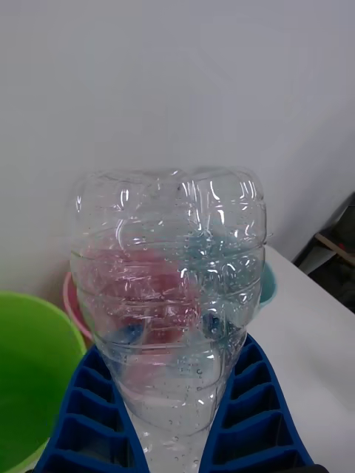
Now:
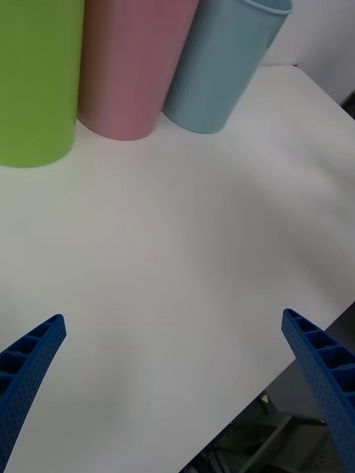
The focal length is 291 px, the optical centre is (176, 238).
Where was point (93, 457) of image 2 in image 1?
out of view
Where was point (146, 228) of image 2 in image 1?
out of view
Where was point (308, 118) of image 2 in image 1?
[291, 309]
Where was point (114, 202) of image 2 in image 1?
out of view
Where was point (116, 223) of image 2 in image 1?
out of view
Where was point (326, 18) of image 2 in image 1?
[284, 211]
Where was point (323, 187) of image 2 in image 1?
[330, 415]
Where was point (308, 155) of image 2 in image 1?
[303, 367]
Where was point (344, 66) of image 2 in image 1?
[303, 227]
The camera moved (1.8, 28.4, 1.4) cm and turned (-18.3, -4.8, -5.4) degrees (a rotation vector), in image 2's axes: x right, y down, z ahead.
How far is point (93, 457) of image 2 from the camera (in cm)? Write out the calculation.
In image 1: out of view, so can't triangulate
Depth by eye ≈ 24.4 cm
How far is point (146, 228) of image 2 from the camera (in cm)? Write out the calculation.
In image 1: out of view, so can't triangulate
Depth by eye ≈ 40.0 cm
